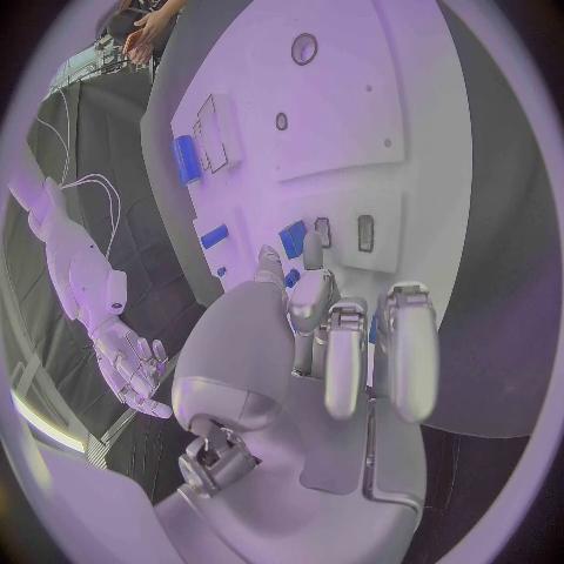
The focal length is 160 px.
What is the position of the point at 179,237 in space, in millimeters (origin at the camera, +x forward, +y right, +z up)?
(416, -322, 113)

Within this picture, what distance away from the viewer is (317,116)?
0.286ft

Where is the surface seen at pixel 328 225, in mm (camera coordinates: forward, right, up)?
(123, 36, 39)

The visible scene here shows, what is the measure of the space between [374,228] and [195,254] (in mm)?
409

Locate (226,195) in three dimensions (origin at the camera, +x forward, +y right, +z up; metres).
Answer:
(0.194, -0.079, 0.096)

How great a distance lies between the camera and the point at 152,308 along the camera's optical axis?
85.4 centimetres

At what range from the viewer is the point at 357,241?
114 millimetres

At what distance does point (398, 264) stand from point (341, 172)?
7.3 cm

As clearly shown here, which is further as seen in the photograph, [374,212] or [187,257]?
[187,257]

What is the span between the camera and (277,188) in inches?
5.61

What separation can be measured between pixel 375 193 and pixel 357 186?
0.58 inches

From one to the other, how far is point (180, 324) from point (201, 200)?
1186mm

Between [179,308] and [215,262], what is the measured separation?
3.534ft

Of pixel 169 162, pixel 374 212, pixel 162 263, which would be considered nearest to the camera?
pixel 374 212

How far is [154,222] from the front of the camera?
752 mm

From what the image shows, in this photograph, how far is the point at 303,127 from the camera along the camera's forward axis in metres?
0.097

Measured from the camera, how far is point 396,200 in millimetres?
84

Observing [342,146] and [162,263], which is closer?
[342,146]

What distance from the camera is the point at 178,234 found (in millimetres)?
414

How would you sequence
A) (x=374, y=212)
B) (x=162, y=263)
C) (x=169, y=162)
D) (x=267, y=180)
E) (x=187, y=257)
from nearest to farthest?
(x=374, y=212) → (x=267, y=180) → (x=169, y=162) → (x=187, y=257) → (x=162, y=263)

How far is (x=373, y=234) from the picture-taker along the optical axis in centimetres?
10.4

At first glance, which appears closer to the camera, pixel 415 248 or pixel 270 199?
pixel 415 248

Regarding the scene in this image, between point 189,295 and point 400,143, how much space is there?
1.369 metres
